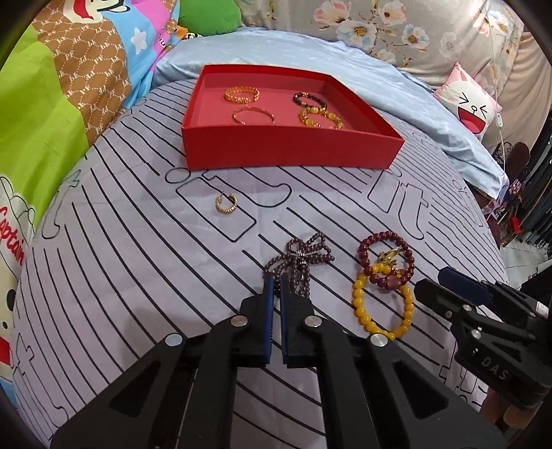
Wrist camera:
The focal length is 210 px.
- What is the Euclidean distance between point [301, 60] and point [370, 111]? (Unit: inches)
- They're about 12.4 inches apart.
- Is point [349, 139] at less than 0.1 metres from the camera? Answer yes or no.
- no
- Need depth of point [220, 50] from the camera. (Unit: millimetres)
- Close to 383 millimetres.
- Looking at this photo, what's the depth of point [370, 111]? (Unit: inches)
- 9.9 inches or so.
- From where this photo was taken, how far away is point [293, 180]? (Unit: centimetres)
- Approximately 20.2 centimetres.
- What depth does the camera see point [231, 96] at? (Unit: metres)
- Roughly 0.279 metres from the viewpoint.
